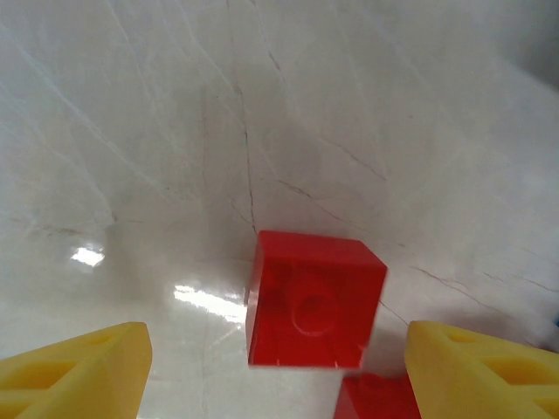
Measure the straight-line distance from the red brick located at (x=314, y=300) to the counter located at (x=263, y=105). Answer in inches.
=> About 2.1 inches.
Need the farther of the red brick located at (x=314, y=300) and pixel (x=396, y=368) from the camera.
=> It would be pixel (x=396, y=368).
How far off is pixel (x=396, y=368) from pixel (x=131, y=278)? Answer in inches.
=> Around 3.9 inches, point to point.
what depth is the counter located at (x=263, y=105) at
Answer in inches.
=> It's 3.7 inches away.
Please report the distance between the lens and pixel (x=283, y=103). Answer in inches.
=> Approximately 3.7 inches.
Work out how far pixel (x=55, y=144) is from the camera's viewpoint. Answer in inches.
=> Pixel (x=55, y=144) sits about 3.6 inches away.
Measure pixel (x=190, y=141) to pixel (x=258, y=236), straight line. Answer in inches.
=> Approximately 1.3 inches.
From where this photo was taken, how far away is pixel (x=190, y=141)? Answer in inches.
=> Roughly 3.7 inches.
